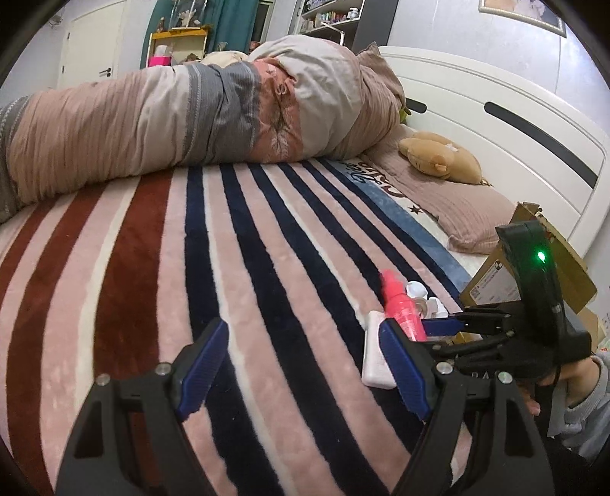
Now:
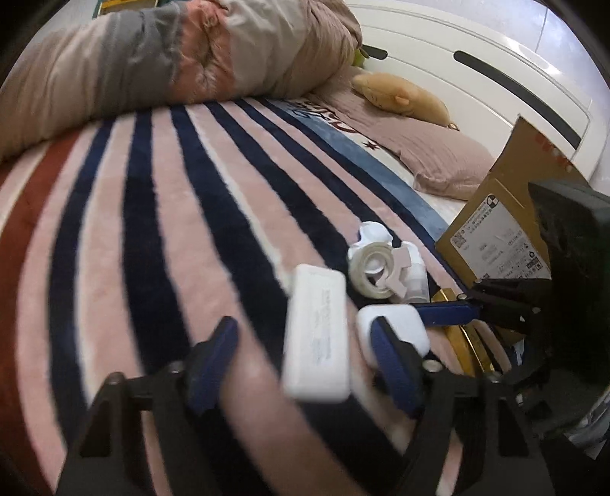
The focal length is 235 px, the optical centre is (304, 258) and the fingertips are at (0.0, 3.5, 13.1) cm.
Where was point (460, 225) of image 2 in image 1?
[476, 282]
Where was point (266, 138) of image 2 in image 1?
[336, 207]
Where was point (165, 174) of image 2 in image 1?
[270, 238]
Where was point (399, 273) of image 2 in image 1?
[430, 316]
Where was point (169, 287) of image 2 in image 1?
[297, 321]
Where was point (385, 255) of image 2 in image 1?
[422, 305]
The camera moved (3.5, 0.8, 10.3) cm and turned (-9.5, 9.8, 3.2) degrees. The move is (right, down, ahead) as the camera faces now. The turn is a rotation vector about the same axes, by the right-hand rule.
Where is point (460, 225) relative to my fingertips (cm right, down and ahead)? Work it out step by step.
In image 1: (476, 282)
Lens distortion: too large to triangulate
Depth by eye ≈ 20.1 cm
Right of the camera ≈ 16.1 cm
Down from the camera ≈ -3.4 cm
Offset = (right, down, depth) - fingertips = (16.1, -3.4, 20.1) - (0.0, 3.5, 13.1) = (16.1, -6.9, 7.0) cm
Between the fingers? no
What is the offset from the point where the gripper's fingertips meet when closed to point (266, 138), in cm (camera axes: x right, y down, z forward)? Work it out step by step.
In image 1: (336, 207)
Lens distortion: too large to triangulate
Depth by eye ≈ 29.8 cm
Right of the camera ≈ -5.4 cm
Down from the camera ≈ -16.9 cm
Offset = (right, down, depth) - fingertips = (-5.4, -16.9, 29.8) - (0.0, 3.5, 13.1) = (-5.4, -20.4, 16.7) cm
Between the fingers? no
